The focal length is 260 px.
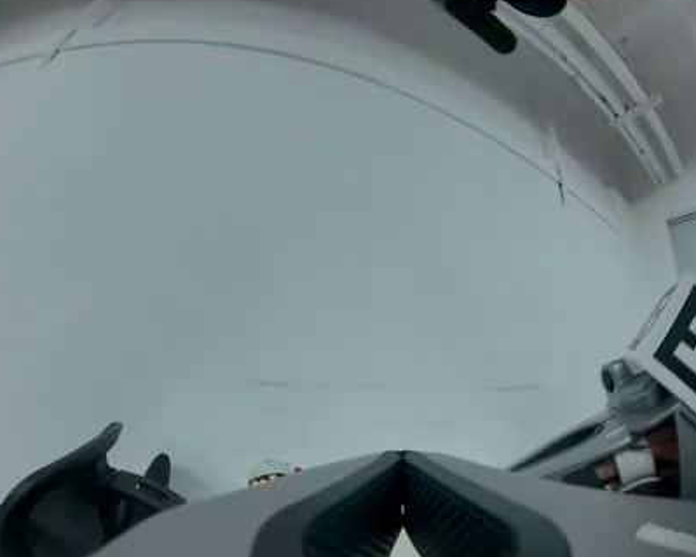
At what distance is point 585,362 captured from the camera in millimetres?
882

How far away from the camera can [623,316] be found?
1097 millimetres

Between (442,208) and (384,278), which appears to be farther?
(442,208)

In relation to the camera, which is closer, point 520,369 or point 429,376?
point 429,376

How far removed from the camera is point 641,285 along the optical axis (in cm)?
130.4

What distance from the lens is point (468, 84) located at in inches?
47.75

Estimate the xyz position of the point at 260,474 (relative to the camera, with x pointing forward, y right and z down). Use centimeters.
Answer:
(29.9, -13.1, 25.9)

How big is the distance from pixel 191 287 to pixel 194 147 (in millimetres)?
400

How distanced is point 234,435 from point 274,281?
1.217ft

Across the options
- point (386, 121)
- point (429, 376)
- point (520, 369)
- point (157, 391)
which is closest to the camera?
point (157, 391)

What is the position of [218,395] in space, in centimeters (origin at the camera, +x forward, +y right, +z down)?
(54.4, -30.0, 25.2)

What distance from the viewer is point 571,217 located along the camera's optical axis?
44.47 inches

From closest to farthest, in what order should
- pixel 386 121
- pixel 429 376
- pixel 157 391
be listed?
1. pixel 157 391
2. pixel 429 376
3. pixel 386 121

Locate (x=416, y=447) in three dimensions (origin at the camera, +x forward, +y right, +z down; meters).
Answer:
(0.601, 0.173, 0.458)

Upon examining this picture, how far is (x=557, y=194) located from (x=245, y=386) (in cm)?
162.9

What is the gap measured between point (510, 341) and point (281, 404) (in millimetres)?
761

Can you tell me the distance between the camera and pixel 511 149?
1.10m

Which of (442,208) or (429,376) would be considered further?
(442,208)

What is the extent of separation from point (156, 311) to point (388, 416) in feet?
2.04

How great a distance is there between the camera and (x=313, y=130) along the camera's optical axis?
80.0cm

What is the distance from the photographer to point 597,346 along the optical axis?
94.0cm

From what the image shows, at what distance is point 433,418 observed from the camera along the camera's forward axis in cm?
64.2

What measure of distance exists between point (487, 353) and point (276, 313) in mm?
652
